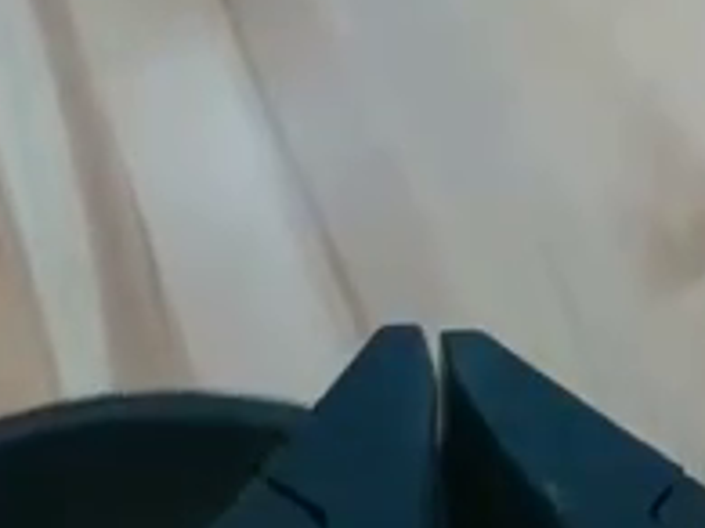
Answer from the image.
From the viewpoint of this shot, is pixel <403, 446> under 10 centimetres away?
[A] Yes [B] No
[A]

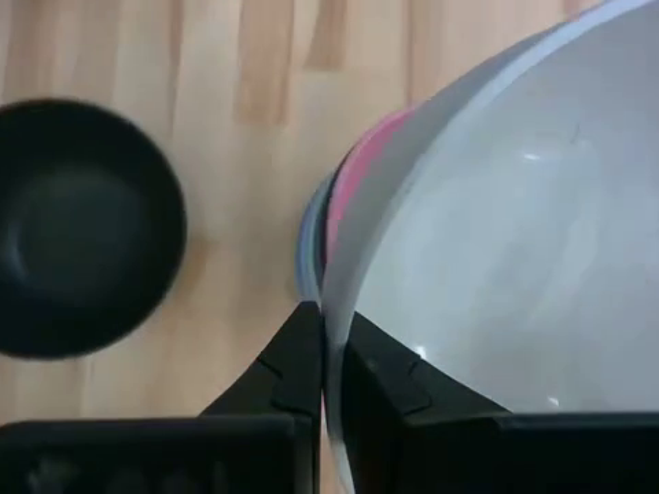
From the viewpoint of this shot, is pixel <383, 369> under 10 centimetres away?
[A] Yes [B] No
[A]

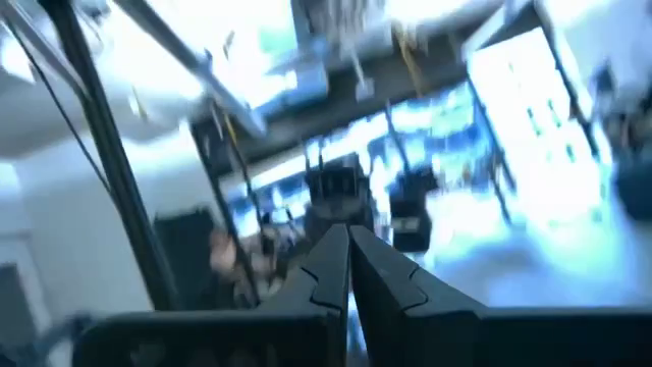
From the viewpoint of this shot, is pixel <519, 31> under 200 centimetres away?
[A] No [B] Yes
[A]

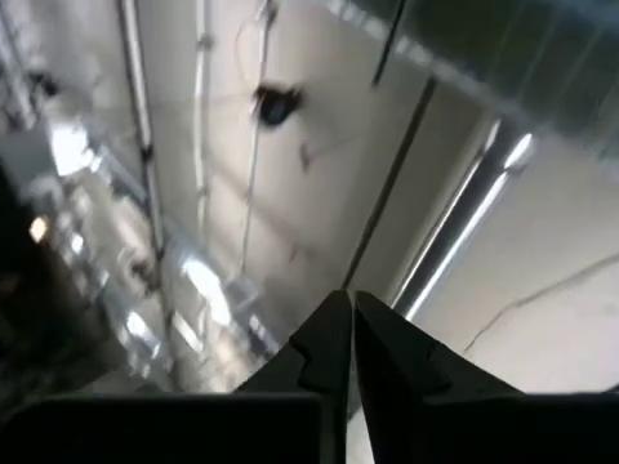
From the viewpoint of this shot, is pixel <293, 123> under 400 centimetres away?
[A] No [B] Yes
[B]

